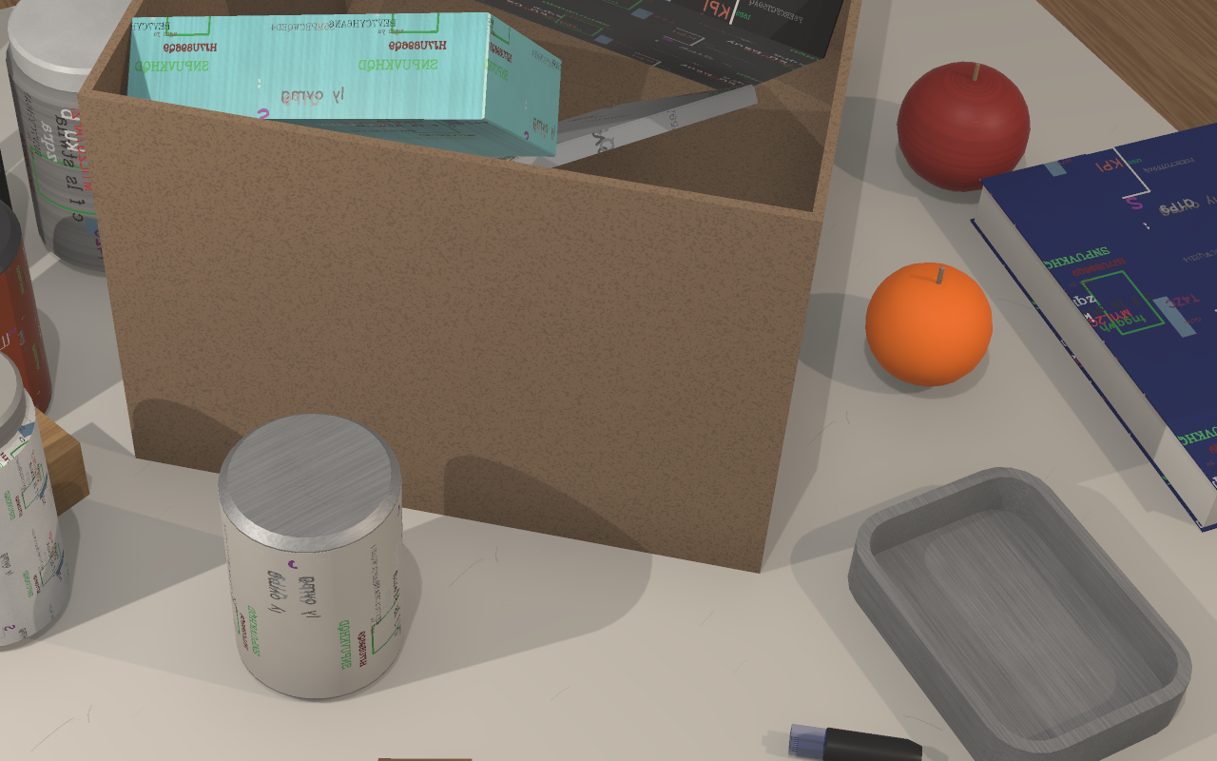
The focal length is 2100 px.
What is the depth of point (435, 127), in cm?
84.6
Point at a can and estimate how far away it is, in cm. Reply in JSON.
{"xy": [314, 554], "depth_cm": 82.9}
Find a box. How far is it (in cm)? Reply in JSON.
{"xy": [360, 76], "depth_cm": 83.5}
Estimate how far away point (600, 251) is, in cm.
84.2
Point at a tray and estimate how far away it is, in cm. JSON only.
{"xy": [1017, 621], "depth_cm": 95.4}
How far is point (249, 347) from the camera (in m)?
0.923
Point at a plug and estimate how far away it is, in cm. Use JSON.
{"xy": [850, 745], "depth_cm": 89.2}
